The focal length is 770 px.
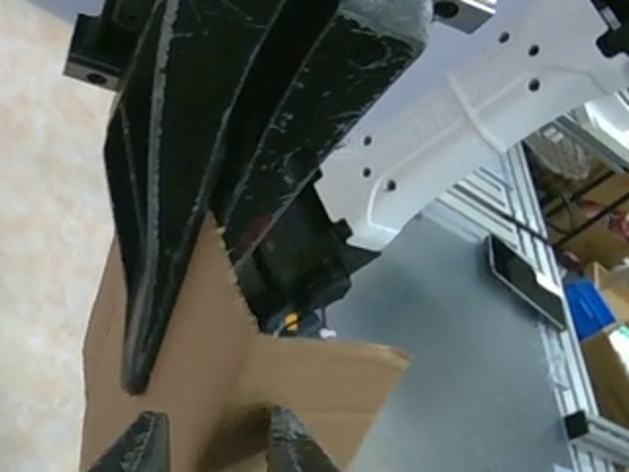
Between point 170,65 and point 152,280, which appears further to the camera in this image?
point 152,280

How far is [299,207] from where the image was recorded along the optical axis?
54.6 centimetres

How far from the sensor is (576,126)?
4.677 ft

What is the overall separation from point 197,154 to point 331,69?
0.04m

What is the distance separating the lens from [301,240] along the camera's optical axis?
543 millimetres

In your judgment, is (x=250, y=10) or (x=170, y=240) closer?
(x=250, y=10)

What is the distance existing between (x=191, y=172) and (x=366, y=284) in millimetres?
618

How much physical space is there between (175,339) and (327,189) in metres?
0.35

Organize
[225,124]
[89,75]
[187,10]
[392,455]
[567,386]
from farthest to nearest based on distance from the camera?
[567,386]
[392,455]
[89,75]
[225,124]
[187,10]

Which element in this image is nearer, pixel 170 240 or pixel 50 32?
pixel 170 240

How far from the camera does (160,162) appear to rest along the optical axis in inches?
7.07

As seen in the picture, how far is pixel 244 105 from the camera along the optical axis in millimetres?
183

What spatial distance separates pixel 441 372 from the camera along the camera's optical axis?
2.617 feet

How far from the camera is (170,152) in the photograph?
0.18 metres

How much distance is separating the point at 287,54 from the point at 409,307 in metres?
0.67

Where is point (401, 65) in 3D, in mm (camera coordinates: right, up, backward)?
(17, 35, -169)

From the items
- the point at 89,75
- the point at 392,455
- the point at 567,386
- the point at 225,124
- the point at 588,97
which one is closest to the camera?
the point at 225,124

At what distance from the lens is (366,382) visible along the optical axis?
157 mm

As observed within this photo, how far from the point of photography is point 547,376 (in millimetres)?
944

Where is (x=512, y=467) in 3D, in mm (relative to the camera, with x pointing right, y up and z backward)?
(200, -236, -792)

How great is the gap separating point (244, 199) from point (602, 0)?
13.63 inches

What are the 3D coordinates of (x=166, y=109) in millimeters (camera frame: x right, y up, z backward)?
(-33, 28, -173)

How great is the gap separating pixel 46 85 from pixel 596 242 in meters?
2.86
